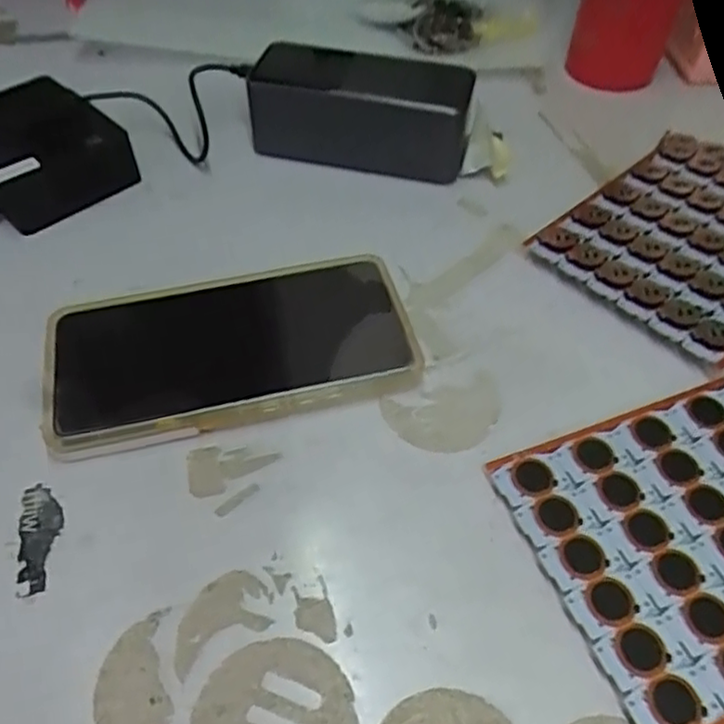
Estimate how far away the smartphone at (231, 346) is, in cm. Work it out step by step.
Edge pixels: (43, 389), (408, 316)
True size across the view ≈ 17.6 cm
Size in the image = √((408 - 43)² + (389 - 316)²) = 372 px
Focal length ≈ 660 px
Depth = focal length × true size / size in the image = 660 × 17.6 / 372 = 31.2 cm
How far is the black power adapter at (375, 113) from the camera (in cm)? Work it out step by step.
Edge pixels: (246, 93), (465, 124)
True size across the view ≈ 13.7 cm
Size in the image = √((465 - 246)² + (124 - 93)²) = 221 px
Depth = focal length × true size / size in the image = 660 × 13.7 / 221 = 40.9 cm
